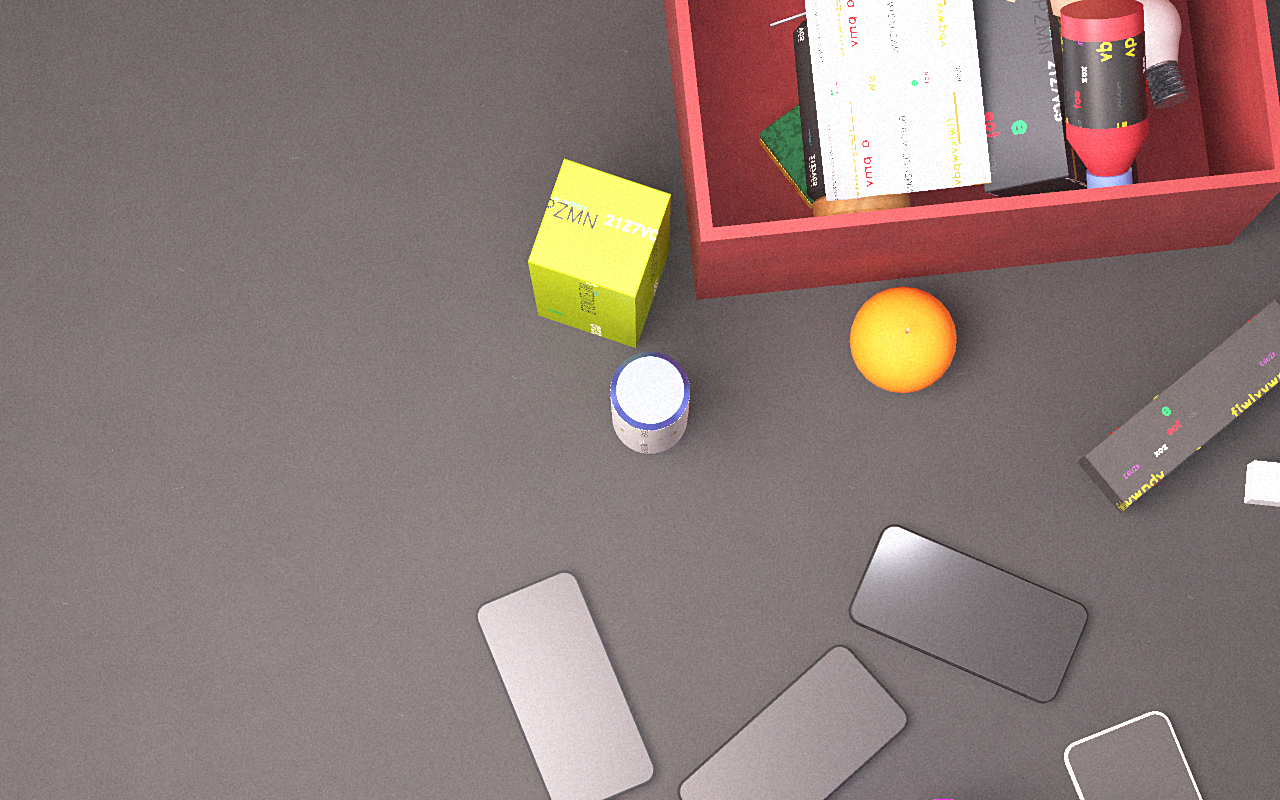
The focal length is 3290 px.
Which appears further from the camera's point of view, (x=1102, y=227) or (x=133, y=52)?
(x=133, y=52)

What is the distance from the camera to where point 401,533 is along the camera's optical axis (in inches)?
90.71

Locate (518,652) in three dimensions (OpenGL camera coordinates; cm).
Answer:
(-8.4, -17.5, -228.4)

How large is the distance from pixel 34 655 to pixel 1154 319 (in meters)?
0.82

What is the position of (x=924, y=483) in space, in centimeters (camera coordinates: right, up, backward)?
(19.9, -5.9, -230.8)

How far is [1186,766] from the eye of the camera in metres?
2.27

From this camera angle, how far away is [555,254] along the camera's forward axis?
211.8 centimetres

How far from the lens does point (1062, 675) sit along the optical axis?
89.82 inches

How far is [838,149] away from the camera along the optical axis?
2187 mm

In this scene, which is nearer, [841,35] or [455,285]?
[841,35]

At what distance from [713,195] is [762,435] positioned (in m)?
0.17

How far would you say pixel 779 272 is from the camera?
225.2 centimetres

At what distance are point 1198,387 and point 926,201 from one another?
23.3cm

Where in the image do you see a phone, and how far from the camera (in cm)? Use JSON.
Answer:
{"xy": [804, 737], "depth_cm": 227.6}

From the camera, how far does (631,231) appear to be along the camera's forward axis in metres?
2.12

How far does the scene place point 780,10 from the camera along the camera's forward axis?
235.3 cm

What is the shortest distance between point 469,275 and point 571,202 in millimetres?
224
